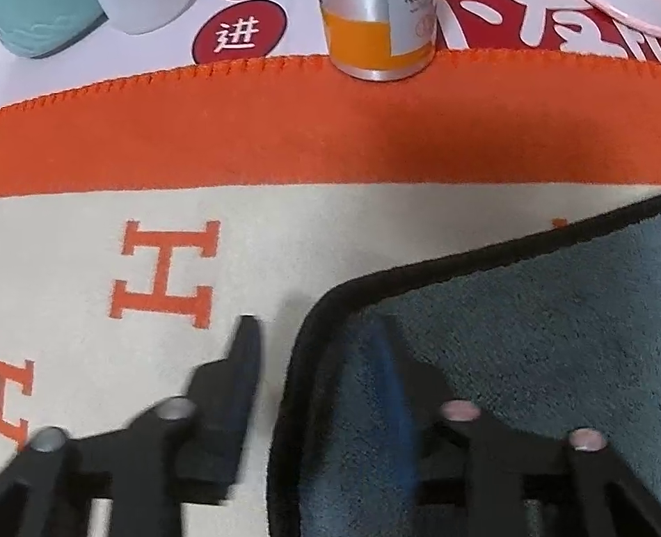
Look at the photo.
Find the real distance, not the image one, between the orange-and-cream blanket at [49, 195] and the grey towel at [626, 348].
10.2 inches
Depth of the point at [531, 219] from the viewer?
5.8 inches
In the actual world, the point at [145, 461] is how far from the point at [531, 219]?
5.7 inches
the orange-and-cream blanket at [49, 195] vs the grey towel at [626, 348], which is further away
the orange-and-cream blanket
How far back from the lens is the point at [565, 262]?
5.1 inches
How far does the point at [410, 470] lie from the point of view of this shot?
2.9 inches
